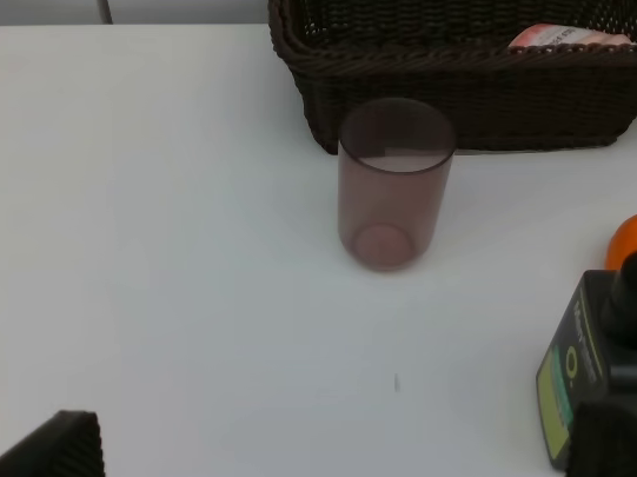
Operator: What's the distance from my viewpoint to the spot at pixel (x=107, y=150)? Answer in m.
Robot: 0.544 m
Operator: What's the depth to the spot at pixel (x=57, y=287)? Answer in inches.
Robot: 18.0 in
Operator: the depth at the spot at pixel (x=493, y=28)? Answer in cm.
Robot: 63.4 cm
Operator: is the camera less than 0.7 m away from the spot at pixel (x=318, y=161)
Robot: yes
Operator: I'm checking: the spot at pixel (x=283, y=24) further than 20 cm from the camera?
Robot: yes
